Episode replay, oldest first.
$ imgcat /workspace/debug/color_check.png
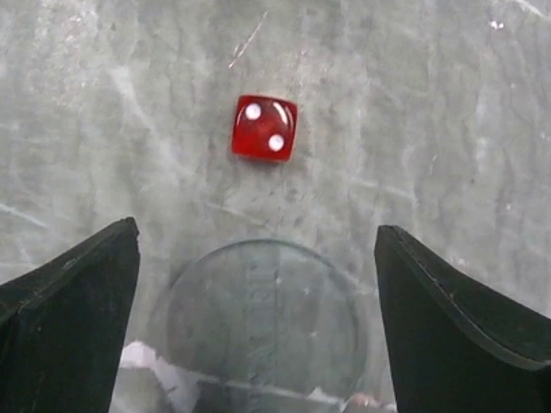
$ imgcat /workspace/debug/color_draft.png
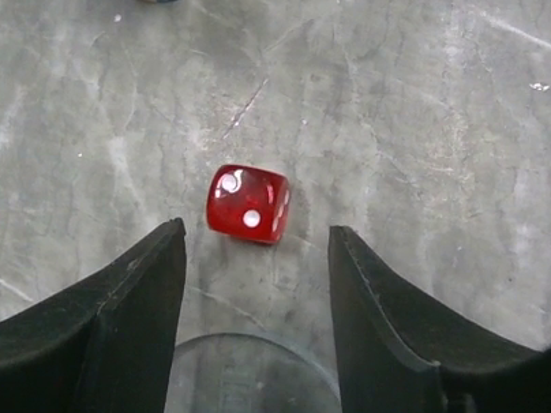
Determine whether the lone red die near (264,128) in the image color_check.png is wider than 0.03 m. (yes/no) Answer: No.
